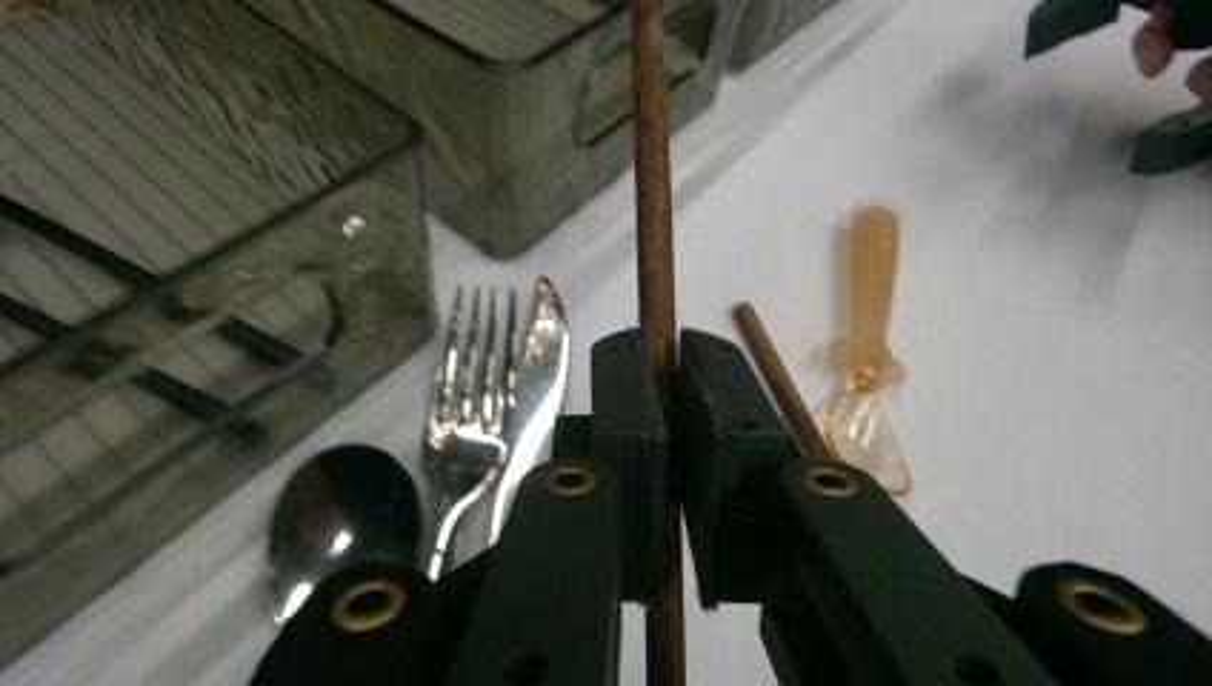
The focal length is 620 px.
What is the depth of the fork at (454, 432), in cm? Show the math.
True span ≈ 2.2 cm
Opposite edges: (426, 431), (500, 435)
Apparent span = √((500 − 426)² + (435 − 431)²) = 74 px
Distance from the camera = focal length × true span ÷ apparent span = 620 × 2.2 ÷ 74 = 18.4 cm
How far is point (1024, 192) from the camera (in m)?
0.293
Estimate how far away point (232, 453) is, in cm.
15.4
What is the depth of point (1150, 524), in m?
0.200
